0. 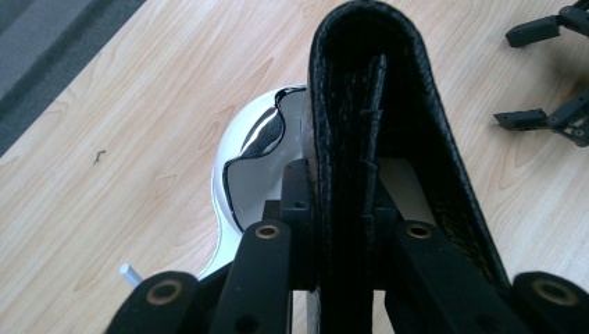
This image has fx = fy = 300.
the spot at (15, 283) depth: 31.4 centimetres
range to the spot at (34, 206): 33.1 centimetres
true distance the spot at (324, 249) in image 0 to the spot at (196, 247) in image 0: 25.8 centimetres
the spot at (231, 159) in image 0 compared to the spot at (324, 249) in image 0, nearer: the spot at (324, 249) in image 0
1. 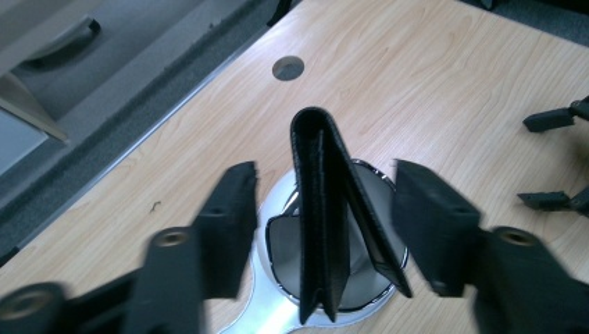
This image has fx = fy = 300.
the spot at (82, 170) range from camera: 112.6 centimetres
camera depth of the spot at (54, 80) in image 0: 102.1 centimetres
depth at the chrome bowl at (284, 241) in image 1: 23.6 centimetres
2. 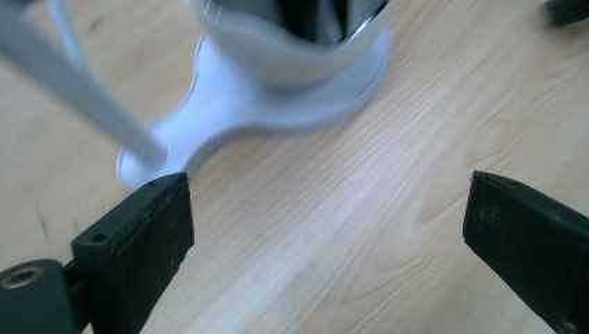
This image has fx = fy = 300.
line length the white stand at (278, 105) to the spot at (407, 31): 13.7 centimetres
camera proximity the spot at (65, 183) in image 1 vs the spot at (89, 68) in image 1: the spot at (65, 183) in image 1
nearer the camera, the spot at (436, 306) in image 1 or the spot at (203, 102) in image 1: the spot at (436, 306) in image 1
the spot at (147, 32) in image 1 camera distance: 138.3 centimetres
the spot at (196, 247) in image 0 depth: 30.5 centimetres
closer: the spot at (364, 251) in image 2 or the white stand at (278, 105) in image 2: the spot at (364, 251) in image 2
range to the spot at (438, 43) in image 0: 32.7 centimetres
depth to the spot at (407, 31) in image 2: 26.3 centimetres
